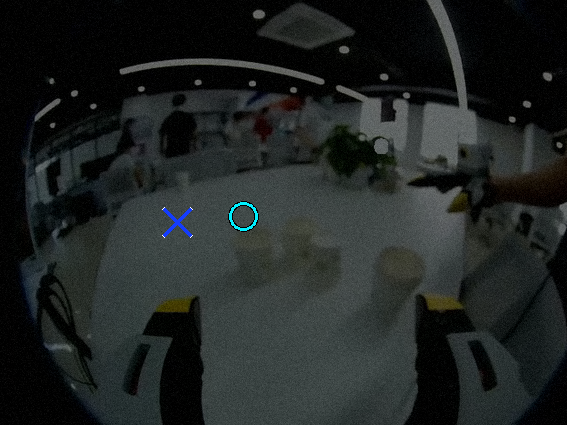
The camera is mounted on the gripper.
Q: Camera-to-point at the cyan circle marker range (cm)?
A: 55.5 cm
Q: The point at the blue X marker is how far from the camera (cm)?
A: 49.9 cm
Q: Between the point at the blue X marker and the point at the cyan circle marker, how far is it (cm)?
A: 22.3 cm
